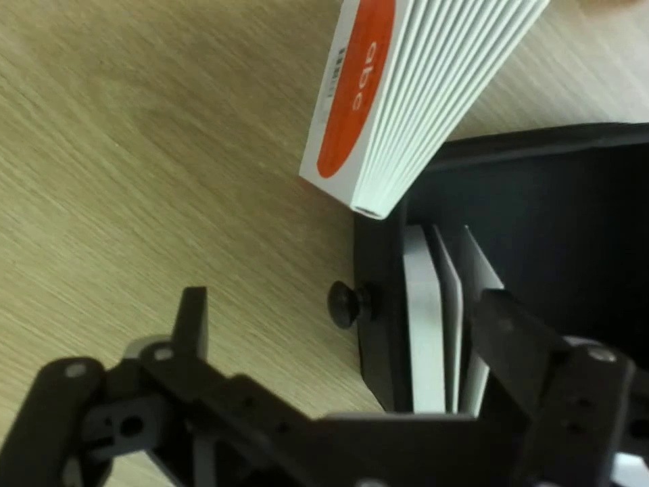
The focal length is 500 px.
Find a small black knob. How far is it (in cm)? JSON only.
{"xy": [347, 299], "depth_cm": 24.4}
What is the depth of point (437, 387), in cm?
20.2
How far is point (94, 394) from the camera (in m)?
0.101
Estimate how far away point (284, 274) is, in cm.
27.4
